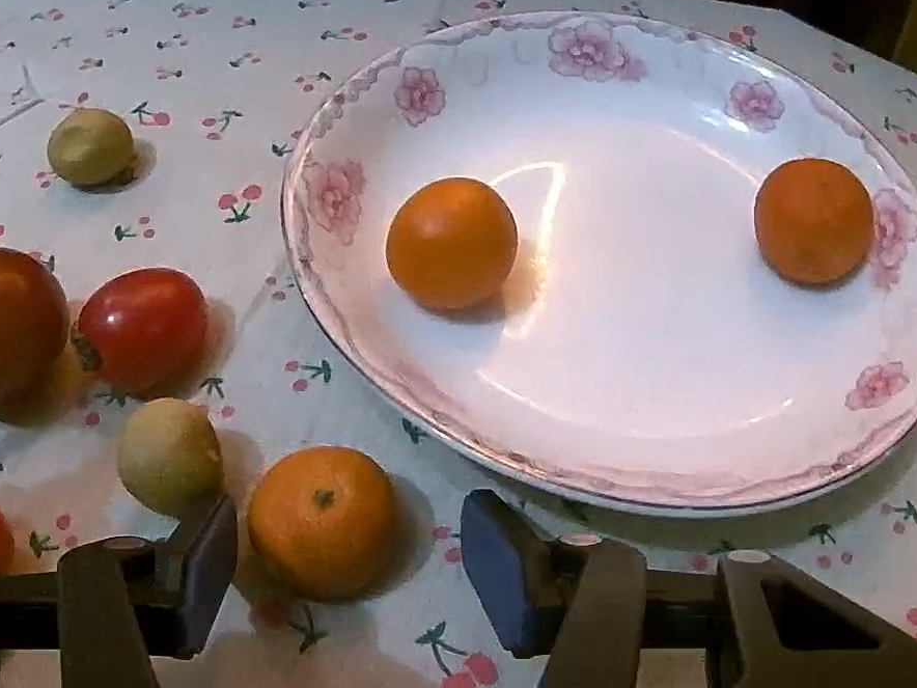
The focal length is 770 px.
Prompt: In terms of width, is the loose orange @ (322, 521) larger than 0.068 m? (Y/N)
Response: N.

Prompt: The white flowered plate @ (897, 411): which way does the loose orange @ (322, 521) have to move to get there, right or left?
Response: Right.

Prompt: In this photo, which way must the loose orange @ (322, 521) travel vertically to reach the white flowered plate @ (897, 411): up or down?
Response: Up.

